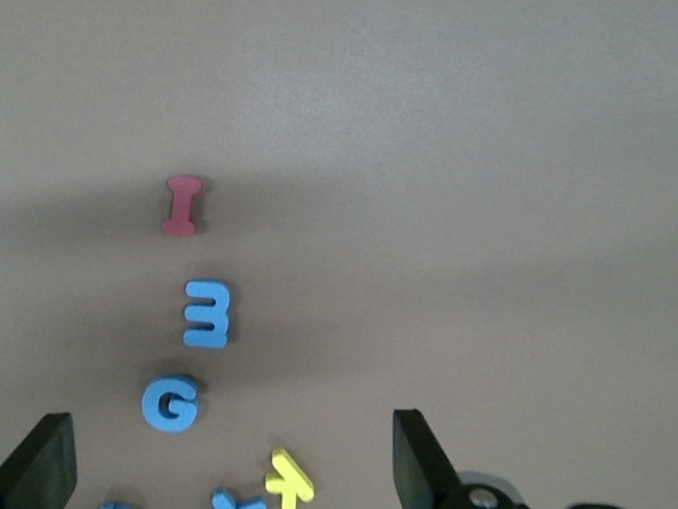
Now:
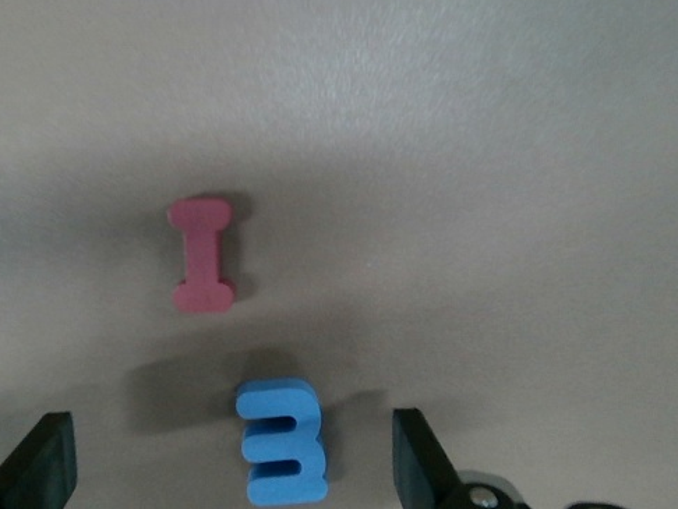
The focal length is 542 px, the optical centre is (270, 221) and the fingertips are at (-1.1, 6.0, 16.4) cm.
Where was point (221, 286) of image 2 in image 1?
[189, 223]
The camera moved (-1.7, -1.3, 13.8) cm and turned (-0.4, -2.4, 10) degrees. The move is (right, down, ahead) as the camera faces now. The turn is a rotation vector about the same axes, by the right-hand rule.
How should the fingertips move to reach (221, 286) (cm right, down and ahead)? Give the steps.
Match in image 1: (189, 223)
Lens distortion: small
Without the rotation = (189, 223) rotated by (0.4, 2.4, -10) degrees = (213, 231)
Parallax in y = 231 - 286 = -55 px
Pixels from centre = 231 - 221 = 10 px
Depth = (focal length × move down - pixels from centre × move ahead) / parallax = (542 × (-1.3) - 10 × 13.8) / (-55) = (-704.6 - 138) / (-55) = -842.6 / (-55) = 15.3 cm
Right of the camera = (x - centre x) × depth / focal length = (221 - 270) × 15.3 / 542 = -1.4 cm
Down from the camera = (y - centre y) × depth / focal length = (286 - 221) × 15.3 / 542 = 1.8 cm
Offset = (right, down, depth) - fingertips = (-1.4, 1.8, 15.3) - (-1.1, 6.0, 16.4) = (-0.3, -4.2, -1.1) cm
Between the fingers? no
